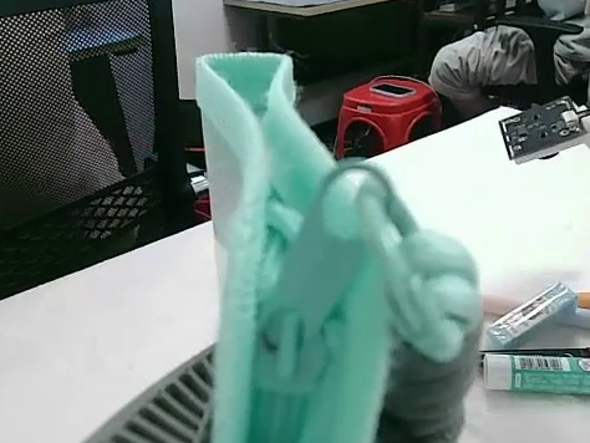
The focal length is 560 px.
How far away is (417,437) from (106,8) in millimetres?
691

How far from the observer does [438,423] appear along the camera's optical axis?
96mm

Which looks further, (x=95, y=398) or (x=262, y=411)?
(x=95, y=398)

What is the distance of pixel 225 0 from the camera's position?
6.965 feet

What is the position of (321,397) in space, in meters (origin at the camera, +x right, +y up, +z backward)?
(0.004, -0.027, -0.085)

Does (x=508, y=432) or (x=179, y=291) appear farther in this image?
(x=179, y=291)

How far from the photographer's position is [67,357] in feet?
1.155

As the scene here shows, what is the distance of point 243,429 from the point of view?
89 mm

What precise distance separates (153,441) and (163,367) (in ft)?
0.832

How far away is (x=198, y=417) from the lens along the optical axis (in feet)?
0.329

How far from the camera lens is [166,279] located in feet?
1.362

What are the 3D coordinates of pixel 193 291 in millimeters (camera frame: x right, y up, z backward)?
(-73, -50, -399)

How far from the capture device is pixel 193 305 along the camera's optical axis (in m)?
0.385

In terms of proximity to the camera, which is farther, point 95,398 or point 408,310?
point 95,398

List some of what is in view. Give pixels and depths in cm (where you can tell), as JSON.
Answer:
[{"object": "red stool", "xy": [390, 103]}, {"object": "glue stick", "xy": [564, 373], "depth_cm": 29.2}, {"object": "pouch", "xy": [258, 248]}, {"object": "black mesh chair", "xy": [24, 123]}]

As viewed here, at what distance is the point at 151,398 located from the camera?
0.341ft

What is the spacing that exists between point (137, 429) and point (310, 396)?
3.3 centimetres

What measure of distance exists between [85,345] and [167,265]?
0.092 meters
